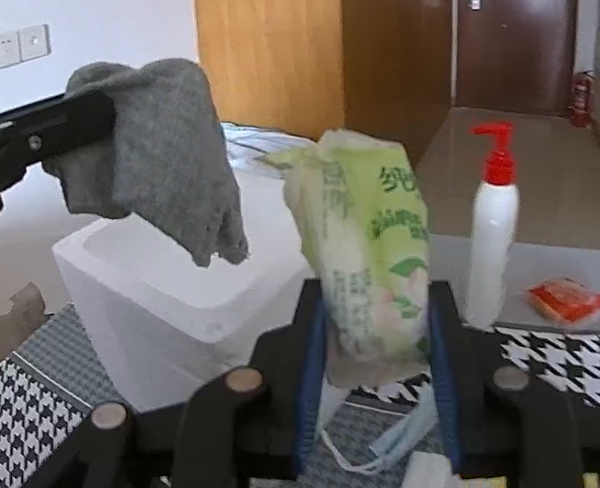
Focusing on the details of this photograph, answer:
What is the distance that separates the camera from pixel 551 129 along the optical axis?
3.048 m

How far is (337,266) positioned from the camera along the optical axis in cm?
12.0

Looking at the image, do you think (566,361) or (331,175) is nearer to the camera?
(331,175)

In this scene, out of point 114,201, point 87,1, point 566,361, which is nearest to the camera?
point 114,201

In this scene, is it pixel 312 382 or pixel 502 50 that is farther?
pixel 502 50

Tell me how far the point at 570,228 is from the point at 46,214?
6.926 ft

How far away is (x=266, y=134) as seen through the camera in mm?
1591

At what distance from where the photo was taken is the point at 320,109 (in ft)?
4.943

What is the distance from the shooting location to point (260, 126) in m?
1.653

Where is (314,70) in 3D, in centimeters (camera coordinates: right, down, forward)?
(3.8, -57.4, 144.2)

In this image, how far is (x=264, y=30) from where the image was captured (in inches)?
56.78

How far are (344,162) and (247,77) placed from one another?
5.118 ft

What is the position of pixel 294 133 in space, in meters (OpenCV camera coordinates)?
(-0.023, -0.393, 1.603)

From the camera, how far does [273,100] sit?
5.157 ft

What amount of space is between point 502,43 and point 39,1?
3.419 meters

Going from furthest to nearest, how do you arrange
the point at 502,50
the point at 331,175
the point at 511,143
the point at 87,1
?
the point at 502,50, the point at 511,143, the point at 87,1, the point at 331,175

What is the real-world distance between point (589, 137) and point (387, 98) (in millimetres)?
1961

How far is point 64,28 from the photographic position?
1060 millimetres

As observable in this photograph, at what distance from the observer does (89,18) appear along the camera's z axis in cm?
112.8

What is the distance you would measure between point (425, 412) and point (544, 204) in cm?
212.5

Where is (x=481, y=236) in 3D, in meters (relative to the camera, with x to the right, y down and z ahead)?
(0.158, -0.004, 0.377)

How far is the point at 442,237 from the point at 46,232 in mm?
1105
